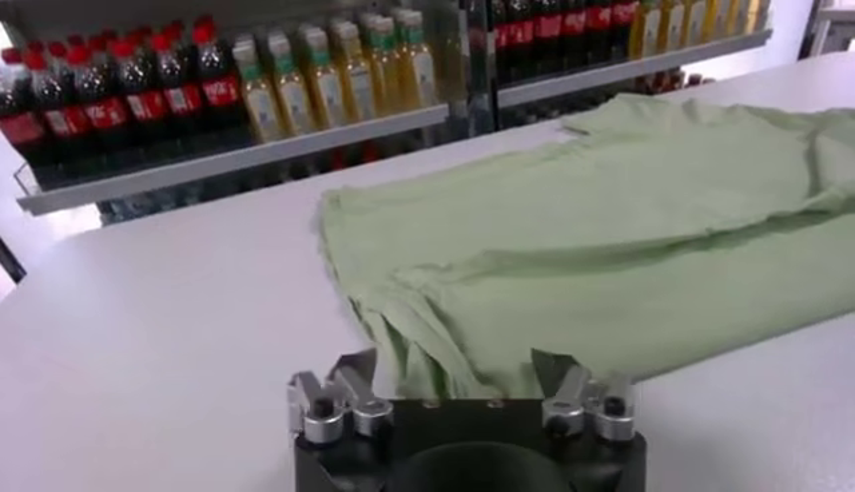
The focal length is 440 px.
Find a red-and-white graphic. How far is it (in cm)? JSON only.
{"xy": [221, 90], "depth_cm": 87.4}
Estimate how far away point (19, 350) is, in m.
0.326
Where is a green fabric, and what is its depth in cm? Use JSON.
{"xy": [639, 246], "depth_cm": 33.2}
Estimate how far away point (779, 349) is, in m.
0.247
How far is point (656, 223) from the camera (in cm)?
36.6
